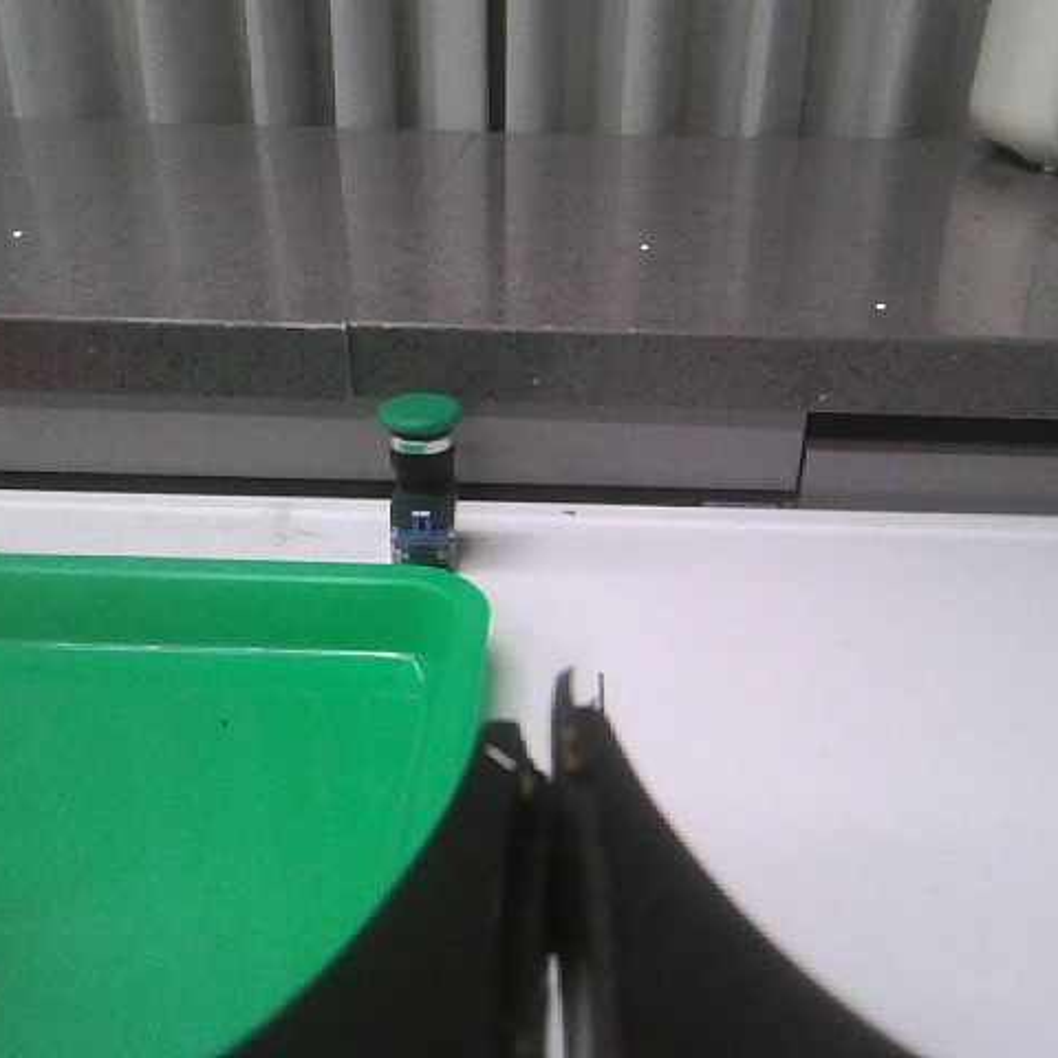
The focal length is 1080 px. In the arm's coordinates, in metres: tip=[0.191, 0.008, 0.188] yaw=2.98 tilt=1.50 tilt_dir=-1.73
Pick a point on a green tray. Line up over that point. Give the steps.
Green tray: at (133, 783)
Going straight down, the gripper lands: below the image
Error right in the image ≈ -0.143 m
Error up in the image ≈ 0.203 m
Image right, in the arm's axes = (cos(yaw), sin(yaw)) = (cos(2.98), sin(2.98)) = (-0.987, 0.161)
Image up, in the arm's axes = (-sin(yaw), cos(yaw)) = (-0.161, -0.987)
Move = error right · image right + error up · image up = -0.143 · (-0.987, 0.161) + 0.203 · (-0.161, -0.987) = (0.108, -0.223) m
Goal = tip + move = (0.191, 0.008) + (0.108, -0.223) = (0.299, -0.215) m
Distance to move = √(0.108² + (-0.223)²) = 0.248 m
Lined up to begin with (within 0.02 m)? 0.248 ≥ 0.02, so no
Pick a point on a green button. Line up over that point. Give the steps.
Green button: at (424, 417)
Going straight down, the gripper lands: below the image
Error right in the image ≈ -0.053 m
Error up in the image ≈ 0.353 m
Image right, in the arm's axes = (cos(yaw), sin(yaw)) = (cos(2.98), sin(2.98)) = (-0.987, 0.161)
Image up, in the arm's axes = (-sin(yaw), cos(yaw)) = (-0.161, -0.987)
Move = error right · image right + error up · image up = -0.053 · (-0.987, 0.161) + 0.353 · (-0.161, -0.987) = (-0.005, -0.357) m
Goal = tip + move = (0.191, 0.008) + (-0.005, -0.357) = (0.186, -0.349) m
Distance to move = √((-0.005)² + (-0.357)²) = 0.357 m
Lined up to begin with (within 0.02 m)? 0.357 ≥ 0.02, so no
